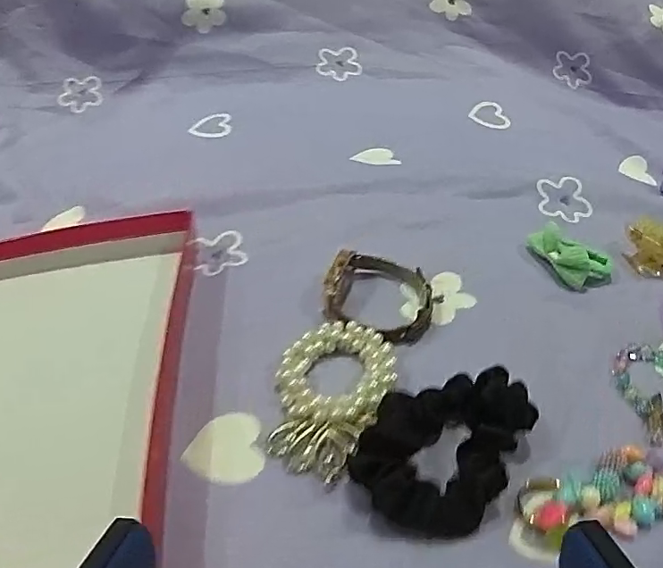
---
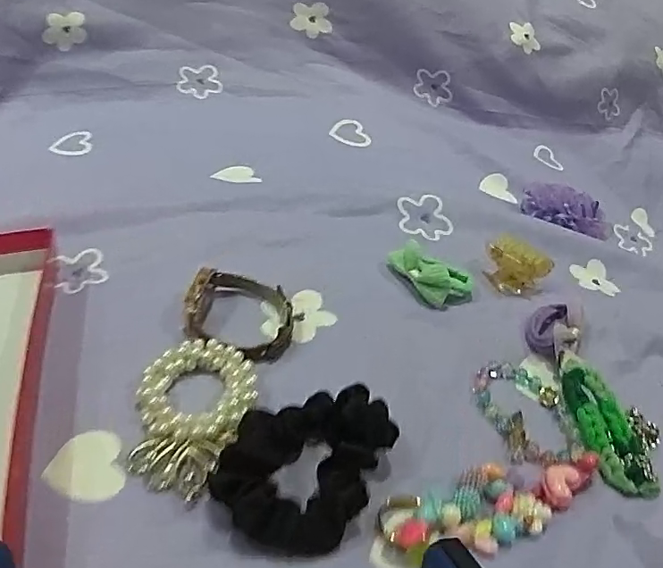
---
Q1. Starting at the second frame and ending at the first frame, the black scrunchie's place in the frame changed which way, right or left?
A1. right

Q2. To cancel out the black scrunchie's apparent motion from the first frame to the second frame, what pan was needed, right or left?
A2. left

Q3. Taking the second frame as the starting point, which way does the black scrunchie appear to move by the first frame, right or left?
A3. right

